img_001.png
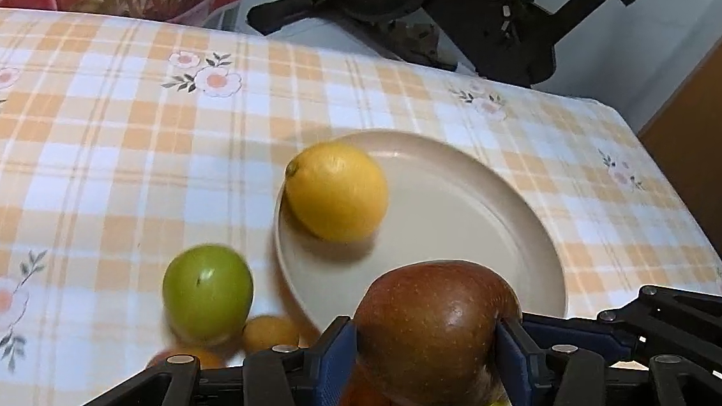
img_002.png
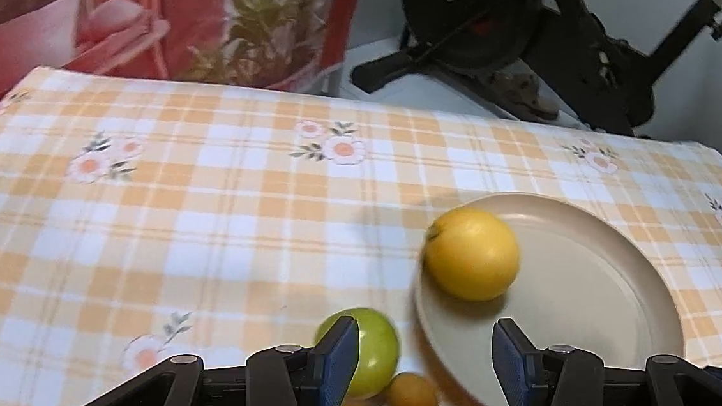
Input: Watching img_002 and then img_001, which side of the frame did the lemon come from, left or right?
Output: Right
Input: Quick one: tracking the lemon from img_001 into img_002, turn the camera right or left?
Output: Right
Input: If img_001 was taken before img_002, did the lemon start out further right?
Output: No
